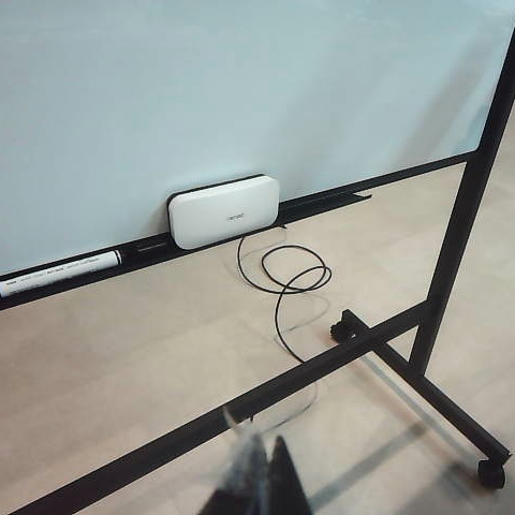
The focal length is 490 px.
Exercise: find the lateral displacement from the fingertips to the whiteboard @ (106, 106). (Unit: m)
0.175 m left.
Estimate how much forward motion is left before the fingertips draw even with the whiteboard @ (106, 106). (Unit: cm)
37.2 cm.
